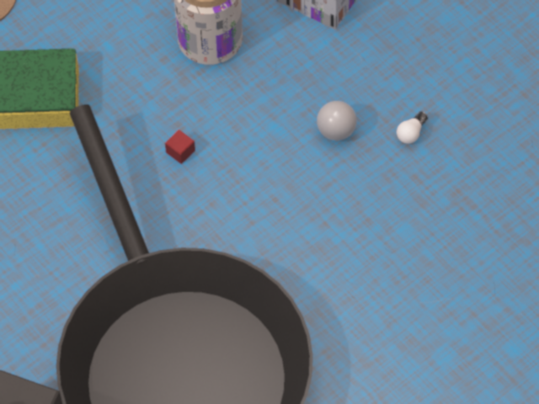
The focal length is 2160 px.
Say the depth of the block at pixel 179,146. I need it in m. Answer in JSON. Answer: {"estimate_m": 2.16}
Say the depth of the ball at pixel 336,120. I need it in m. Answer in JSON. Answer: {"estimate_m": 2.16}
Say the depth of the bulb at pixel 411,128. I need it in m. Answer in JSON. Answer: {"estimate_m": 2.17}
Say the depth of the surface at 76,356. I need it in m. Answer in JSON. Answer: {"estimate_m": 2.05}
